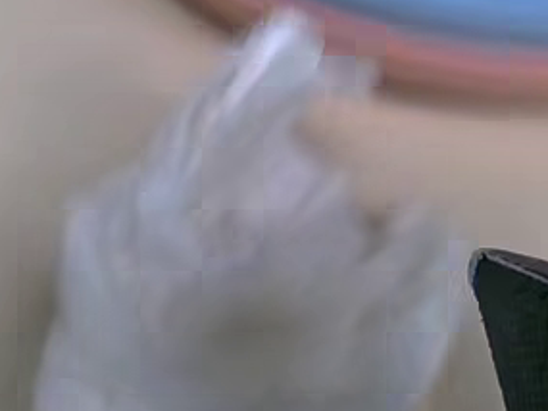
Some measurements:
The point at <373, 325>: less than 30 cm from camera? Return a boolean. true
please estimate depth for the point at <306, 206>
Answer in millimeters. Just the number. 130
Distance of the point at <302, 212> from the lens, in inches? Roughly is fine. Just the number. 5
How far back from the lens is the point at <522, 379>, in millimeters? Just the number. 94
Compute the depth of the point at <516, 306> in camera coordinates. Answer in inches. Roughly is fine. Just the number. 4
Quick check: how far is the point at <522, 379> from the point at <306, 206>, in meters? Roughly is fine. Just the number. 0.05
